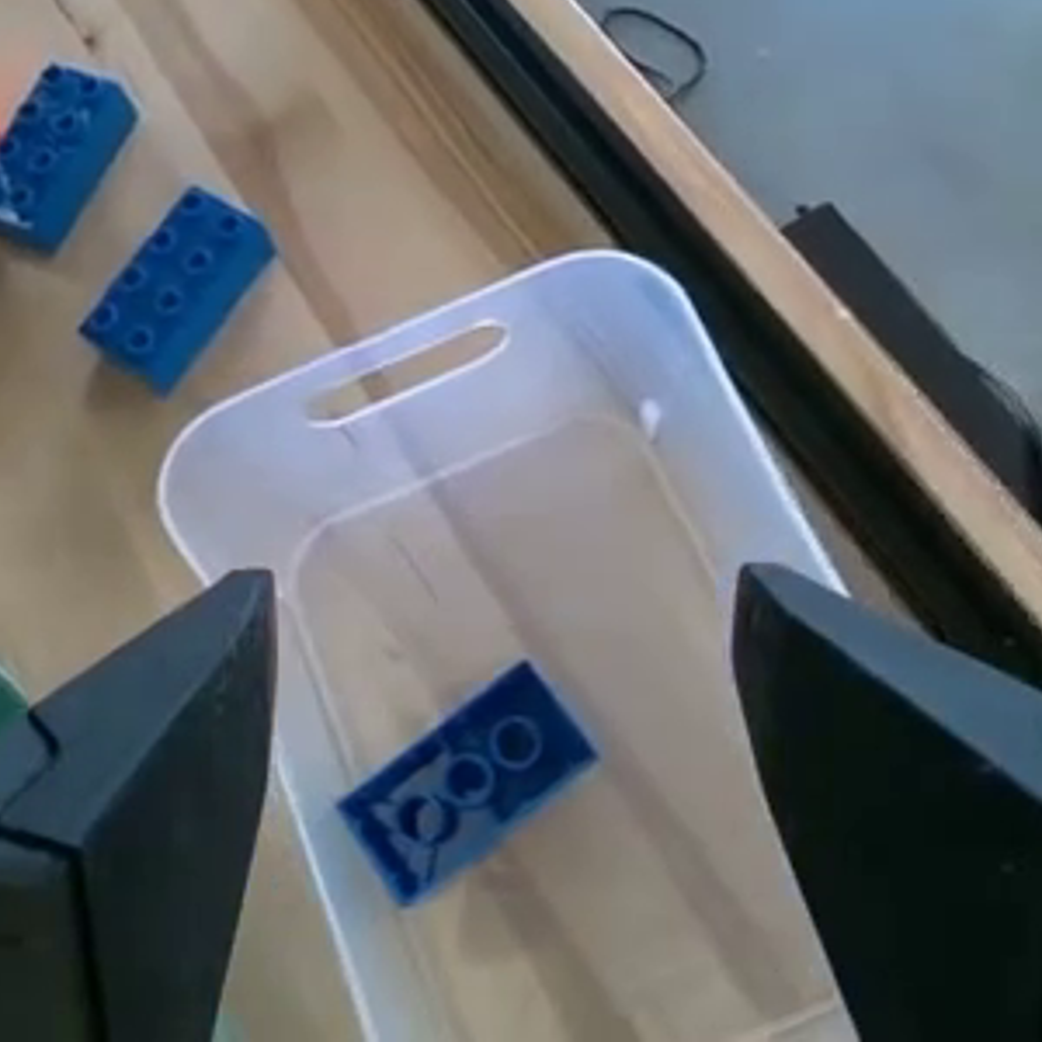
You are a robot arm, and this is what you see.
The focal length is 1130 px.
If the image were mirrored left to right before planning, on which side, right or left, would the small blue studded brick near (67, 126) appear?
right
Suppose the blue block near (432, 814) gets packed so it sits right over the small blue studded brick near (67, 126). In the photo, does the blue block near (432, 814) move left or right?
left
